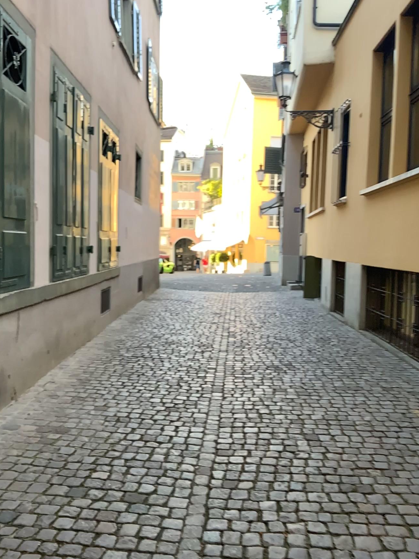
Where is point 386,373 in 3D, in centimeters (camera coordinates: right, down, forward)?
(169, 90, 497)

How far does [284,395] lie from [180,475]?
165cm

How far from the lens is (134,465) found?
3075mm

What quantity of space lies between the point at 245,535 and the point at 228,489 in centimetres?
45

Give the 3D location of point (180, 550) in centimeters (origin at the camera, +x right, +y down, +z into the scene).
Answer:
(-13, 117, 225)

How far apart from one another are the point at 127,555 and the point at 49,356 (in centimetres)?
296

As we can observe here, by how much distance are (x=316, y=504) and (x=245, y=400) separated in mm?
1697

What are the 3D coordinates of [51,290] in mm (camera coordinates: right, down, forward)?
(-1499, 109, 4943)

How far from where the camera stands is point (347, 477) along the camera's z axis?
292 centimetres

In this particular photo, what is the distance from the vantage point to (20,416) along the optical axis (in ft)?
12.4

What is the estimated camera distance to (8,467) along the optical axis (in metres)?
2.99

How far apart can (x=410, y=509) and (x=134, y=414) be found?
2059mm

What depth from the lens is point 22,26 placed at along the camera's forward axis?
4.21 m

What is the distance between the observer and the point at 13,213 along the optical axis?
4017 millimetres

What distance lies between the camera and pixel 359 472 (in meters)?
2.98

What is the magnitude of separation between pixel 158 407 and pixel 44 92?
303 cm

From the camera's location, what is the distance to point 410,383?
4703 millimetres

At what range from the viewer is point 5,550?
218 cm
